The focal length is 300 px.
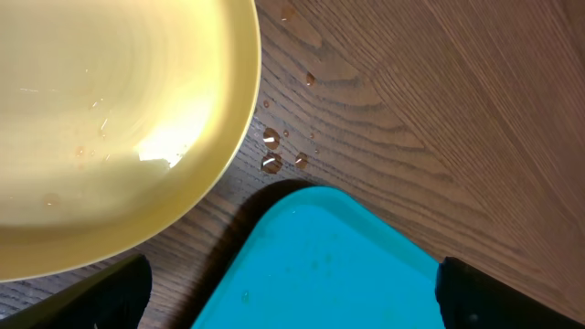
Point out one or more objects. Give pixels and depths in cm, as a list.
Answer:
- pale yellow plate [109,119]: 14.3 cm

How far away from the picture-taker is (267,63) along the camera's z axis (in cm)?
18.0

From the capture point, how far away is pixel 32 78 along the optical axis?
12.8cm

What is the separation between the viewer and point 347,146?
8.54 inches

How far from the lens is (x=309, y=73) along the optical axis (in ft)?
0.639

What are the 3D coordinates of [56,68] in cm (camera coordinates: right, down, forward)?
(-10.6, -4.3, 13.1)

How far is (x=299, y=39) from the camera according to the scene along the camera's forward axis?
188 mm

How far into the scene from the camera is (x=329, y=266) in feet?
0.715

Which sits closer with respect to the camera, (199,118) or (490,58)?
(199,118)

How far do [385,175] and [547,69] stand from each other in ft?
0.884

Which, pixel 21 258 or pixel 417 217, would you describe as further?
pixel 417 217

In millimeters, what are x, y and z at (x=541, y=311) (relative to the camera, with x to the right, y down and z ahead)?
(52, 30, 61)

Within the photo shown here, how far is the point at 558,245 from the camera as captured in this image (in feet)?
1.368

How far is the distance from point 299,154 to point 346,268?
0.097 metres

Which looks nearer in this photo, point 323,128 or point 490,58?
point 323,128

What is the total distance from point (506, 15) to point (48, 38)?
1.210 ft

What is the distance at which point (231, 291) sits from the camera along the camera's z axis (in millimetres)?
184

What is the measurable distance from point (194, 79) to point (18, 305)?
0.135 metres
